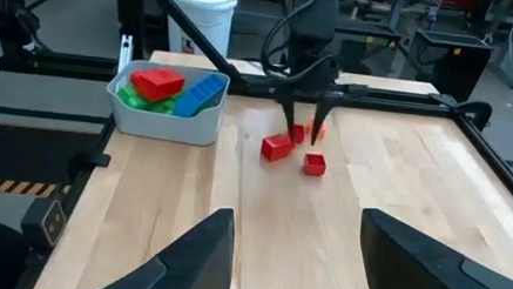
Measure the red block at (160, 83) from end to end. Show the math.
True size: about 8.5 cm
Opposite edges: (135, 88), (184, 79)
Size in pixels = sqrt((184 - 135)^2 + (88 - 79)^2) = 50 px
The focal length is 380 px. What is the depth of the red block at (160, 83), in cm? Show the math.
Distance from the camera = focal length * true size / size in pixels = 380 * 8.5 / 50 = 64.6 cm
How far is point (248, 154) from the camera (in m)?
0.671
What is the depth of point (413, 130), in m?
0.807
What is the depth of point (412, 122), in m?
0.836
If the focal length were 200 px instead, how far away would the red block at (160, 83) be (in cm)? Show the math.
Distance from the camera = focal length * true size / size in pixels = 200 * 8.5 / 50 = 34.0 cm
